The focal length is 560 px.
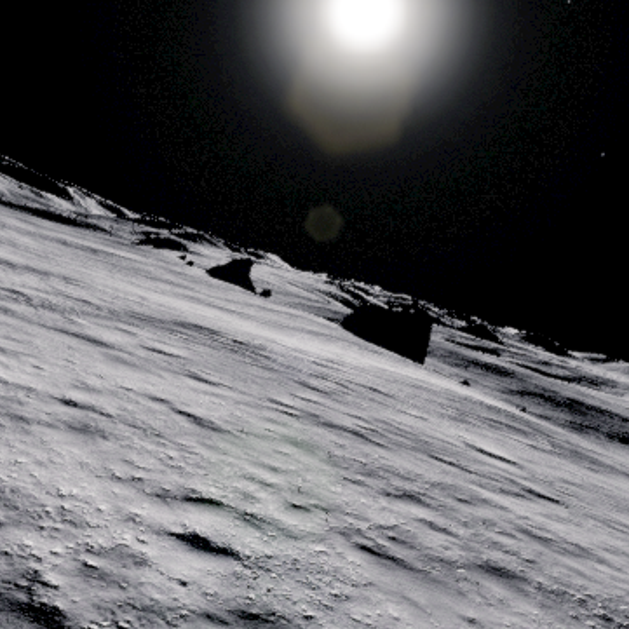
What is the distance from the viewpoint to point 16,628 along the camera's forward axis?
12.7ft

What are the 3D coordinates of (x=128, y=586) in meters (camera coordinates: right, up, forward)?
(-1.52, -2.21, 4.69)

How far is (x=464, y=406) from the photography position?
86.7 ft

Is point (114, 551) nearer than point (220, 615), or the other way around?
point (220, 615)

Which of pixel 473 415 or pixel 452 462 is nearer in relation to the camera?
pixel 452 462

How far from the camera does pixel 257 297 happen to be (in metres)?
77.6

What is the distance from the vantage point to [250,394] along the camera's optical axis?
13344mm

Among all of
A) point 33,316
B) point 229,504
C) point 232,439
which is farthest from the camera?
point 33,316

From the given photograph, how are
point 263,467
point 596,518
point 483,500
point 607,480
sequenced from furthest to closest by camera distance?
point 607,480 > point 596,518 > point 483,500 > point 263,467

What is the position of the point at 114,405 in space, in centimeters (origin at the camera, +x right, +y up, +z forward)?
(-335, -151, 940)

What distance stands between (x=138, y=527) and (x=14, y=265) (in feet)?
100

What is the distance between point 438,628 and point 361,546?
145 cm

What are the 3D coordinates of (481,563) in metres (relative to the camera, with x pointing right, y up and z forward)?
(2.23, -3.31, 7.67)

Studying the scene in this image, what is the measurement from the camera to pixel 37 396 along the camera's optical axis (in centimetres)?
860

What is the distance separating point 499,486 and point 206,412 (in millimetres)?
6651

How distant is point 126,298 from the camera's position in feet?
98.3

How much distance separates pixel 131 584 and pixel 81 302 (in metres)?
19.4

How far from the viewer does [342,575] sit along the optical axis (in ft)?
19.9

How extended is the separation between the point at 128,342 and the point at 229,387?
12.8ft

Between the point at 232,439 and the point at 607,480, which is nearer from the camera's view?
the point at 232,439

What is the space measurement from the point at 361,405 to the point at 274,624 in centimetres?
1209

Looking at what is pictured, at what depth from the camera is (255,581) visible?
5.39 metres

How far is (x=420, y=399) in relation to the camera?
2273cm
